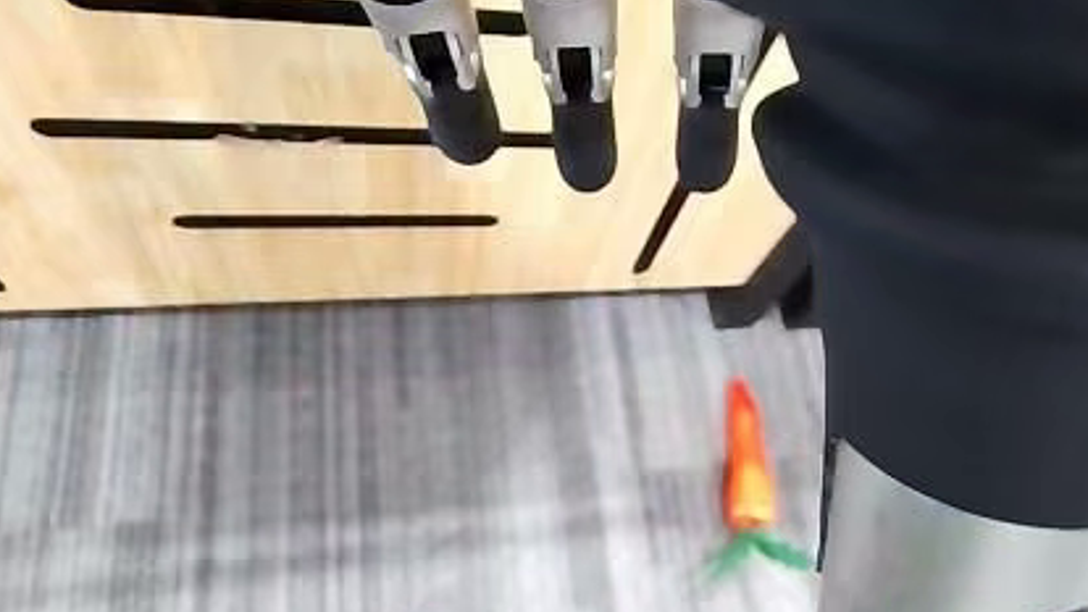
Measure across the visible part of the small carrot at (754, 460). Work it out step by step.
Real size ≈ 15.5 cm
Edge pixels: (750, 389), (760, 554)
Size in pixels = √((760 - 750)² + (554 - 389)²) = 165 px
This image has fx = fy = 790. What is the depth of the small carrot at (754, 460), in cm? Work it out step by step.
Depth = focal length · real size / size in pixels = 790 · 15.5 / 165 = 74.2 cm
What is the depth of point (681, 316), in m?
0.778
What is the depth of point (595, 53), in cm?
15.7
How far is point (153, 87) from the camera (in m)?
0.386
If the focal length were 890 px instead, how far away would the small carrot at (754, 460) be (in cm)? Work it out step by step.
Depth = focal length · real size / size in pixels = 890 · 15.5 / 165 = 83.6 cm
